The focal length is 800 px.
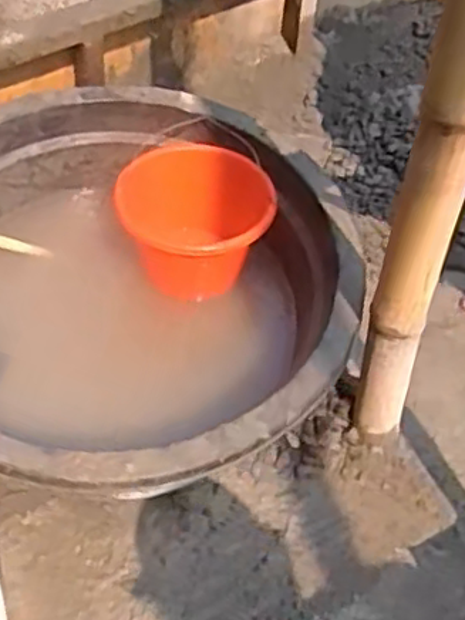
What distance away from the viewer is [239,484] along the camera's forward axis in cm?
119.5

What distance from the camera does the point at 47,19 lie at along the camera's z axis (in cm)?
127.1

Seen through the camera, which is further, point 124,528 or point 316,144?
point 316,144

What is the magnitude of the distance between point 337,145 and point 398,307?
0.650 meters

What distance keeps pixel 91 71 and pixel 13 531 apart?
750 millimetres

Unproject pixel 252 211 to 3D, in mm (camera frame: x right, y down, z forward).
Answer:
(32, -160, 1284)

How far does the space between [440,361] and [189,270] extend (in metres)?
0.446

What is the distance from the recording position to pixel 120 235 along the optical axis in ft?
4.375

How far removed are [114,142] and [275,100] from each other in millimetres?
411

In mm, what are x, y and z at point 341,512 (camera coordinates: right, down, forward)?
(156, 288, 1186)

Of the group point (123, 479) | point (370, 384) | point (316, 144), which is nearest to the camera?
point (123, 479)

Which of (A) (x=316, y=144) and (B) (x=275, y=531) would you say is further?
(A) (x=316, y=144)

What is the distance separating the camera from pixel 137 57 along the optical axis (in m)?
1.498

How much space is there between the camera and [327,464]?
47.85 inches

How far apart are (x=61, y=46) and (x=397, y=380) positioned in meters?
0.767

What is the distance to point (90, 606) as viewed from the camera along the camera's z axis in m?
1.085

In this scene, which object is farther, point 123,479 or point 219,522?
point 219,522

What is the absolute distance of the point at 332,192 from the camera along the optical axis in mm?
1205

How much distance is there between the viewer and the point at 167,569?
111.8cm

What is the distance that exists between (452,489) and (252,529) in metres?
0.306

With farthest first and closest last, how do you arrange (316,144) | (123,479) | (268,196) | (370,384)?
(316,144) > (268,196) > (370,384) > (123,479)

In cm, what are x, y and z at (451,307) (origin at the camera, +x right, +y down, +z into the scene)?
(38.1, -0.6, 142.6)

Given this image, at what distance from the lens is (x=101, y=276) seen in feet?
4.284
